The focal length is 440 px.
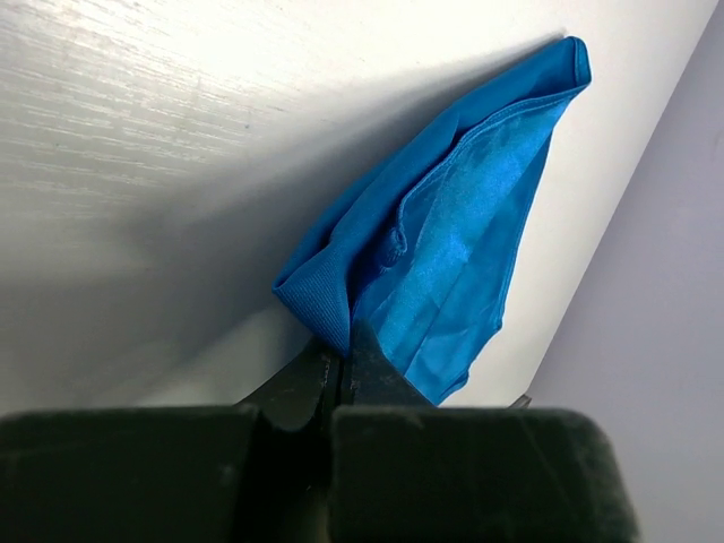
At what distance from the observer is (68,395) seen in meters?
0.11

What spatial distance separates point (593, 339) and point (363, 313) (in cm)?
66.4

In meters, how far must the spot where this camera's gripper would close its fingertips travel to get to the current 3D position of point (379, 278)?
0.02

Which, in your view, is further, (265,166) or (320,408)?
(265,166)

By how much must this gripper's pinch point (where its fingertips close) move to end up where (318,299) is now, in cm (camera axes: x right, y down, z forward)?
(-0.7, -1.0, -2.8)

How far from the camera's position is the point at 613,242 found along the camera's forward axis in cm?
67.7

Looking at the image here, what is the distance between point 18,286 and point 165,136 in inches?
1.80

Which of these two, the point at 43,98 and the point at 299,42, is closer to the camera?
the point at 43,98

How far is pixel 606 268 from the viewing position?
68.6 centimetres

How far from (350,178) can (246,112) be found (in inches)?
2.03

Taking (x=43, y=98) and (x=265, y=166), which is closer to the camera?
(x=43, y=98)

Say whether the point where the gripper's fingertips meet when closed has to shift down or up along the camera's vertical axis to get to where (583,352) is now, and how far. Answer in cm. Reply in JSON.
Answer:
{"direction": "down", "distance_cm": 10.5}

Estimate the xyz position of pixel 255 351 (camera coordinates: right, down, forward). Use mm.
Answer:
(-41, 27, 163)

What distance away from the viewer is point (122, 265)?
4.33 inches

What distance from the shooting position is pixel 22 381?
0.10 metres

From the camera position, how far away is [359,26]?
0.13 m

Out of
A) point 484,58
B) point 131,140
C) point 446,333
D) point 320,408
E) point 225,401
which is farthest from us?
point 446,333

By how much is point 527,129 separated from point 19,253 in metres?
0.20

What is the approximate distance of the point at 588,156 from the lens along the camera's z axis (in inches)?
16.08

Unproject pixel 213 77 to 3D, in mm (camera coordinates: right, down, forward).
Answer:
(-37, -49, 106)

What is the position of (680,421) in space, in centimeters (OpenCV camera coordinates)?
(46.9, 21.3, 65.1)

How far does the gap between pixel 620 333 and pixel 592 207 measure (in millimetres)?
271

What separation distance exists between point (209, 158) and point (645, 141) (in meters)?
0.67

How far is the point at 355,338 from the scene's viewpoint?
4.73 inches

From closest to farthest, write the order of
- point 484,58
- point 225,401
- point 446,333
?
point 225,401
point 484,58
point 446,333

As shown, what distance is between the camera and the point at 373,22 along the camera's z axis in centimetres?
13.7

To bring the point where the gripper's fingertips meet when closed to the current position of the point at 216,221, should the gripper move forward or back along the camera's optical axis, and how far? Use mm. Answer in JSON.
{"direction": "back", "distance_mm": 24}
